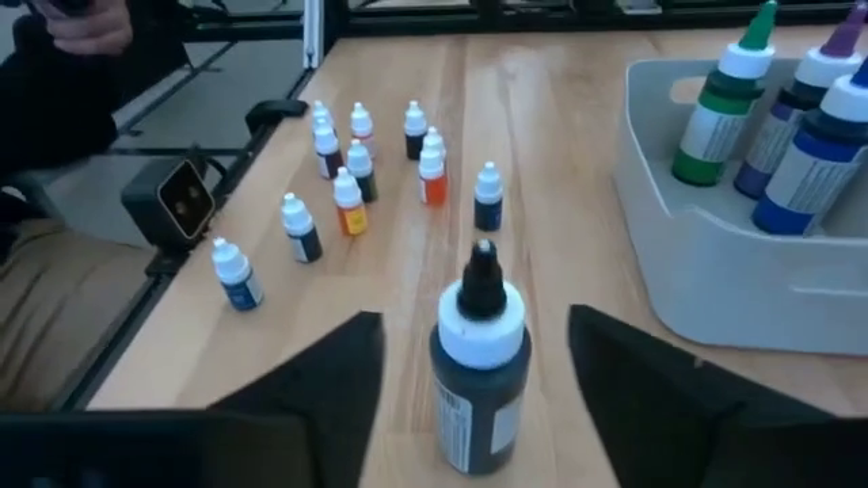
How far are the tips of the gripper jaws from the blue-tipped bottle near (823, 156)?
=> 9.9 inches
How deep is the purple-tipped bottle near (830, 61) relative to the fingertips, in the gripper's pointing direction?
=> 6.9 inches
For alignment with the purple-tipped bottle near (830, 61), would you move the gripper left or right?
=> right
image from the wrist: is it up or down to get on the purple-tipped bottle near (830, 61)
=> up
